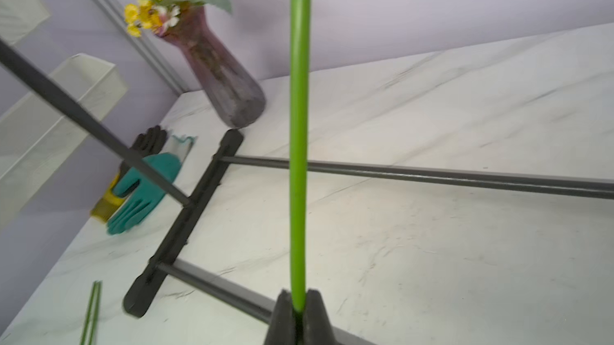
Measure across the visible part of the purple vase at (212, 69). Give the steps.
Physical span ≈ 7.5 cm
Edges: (198, 80), (232, 55)
Span in the image = √((232 − 198)² + (80 − 55)²) = 42 px
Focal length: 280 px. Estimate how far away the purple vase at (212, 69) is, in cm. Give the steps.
Distance from the camera = focal length × physical span ÷ span in the image = 280 × 7.5 ÷ 42 = 50.0 cm
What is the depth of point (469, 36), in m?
0.441
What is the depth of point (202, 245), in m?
0.419
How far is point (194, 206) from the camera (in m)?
0.455
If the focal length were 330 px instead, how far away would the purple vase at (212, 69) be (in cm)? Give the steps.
Distance from the camera = focal length × physical span ÷ span in the image = 330 × 7.5 ÷ 42 = 58.9 cm
